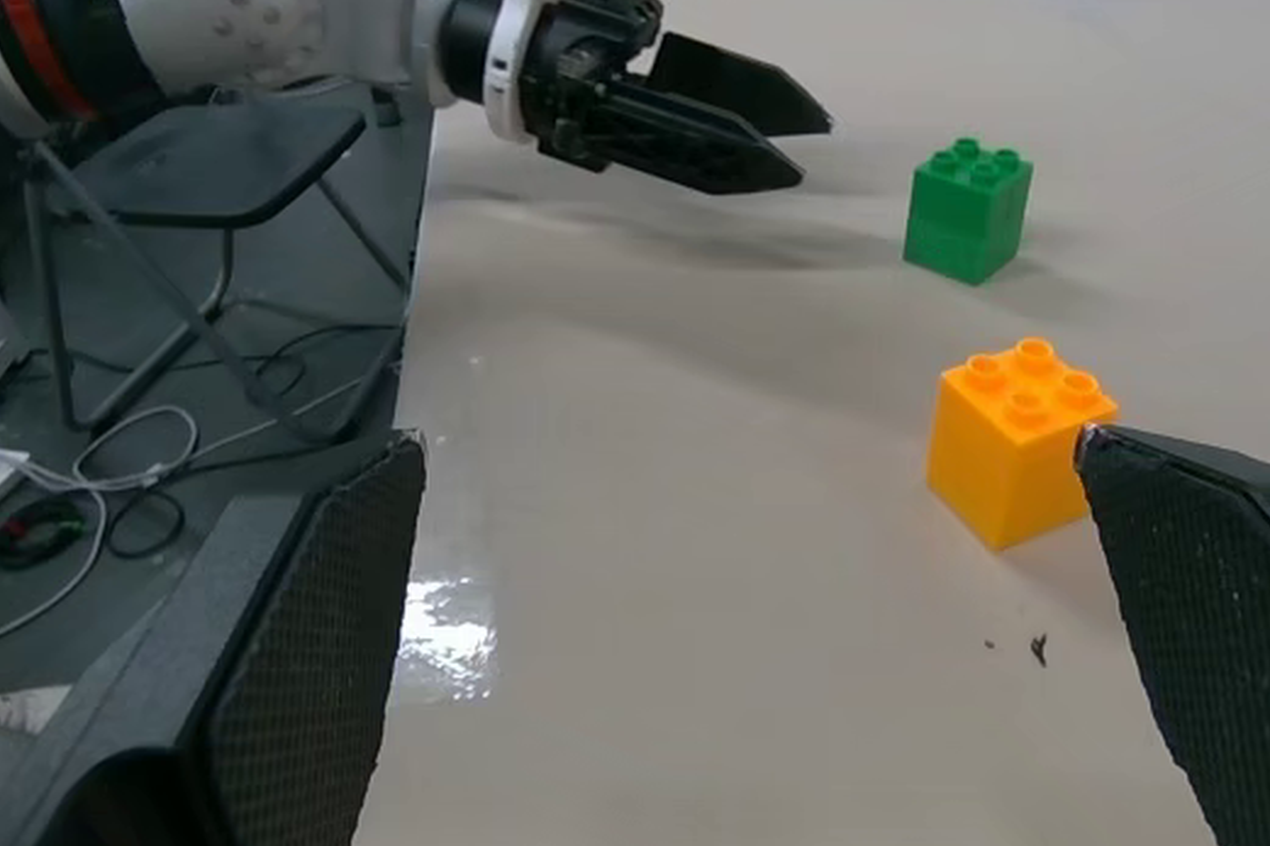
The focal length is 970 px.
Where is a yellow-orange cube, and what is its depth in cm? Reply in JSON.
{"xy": [1012, 440], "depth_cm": 22.0}
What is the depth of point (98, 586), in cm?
124.4
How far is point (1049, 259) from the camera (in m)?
0.35
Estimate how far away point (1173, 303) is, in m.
0.33
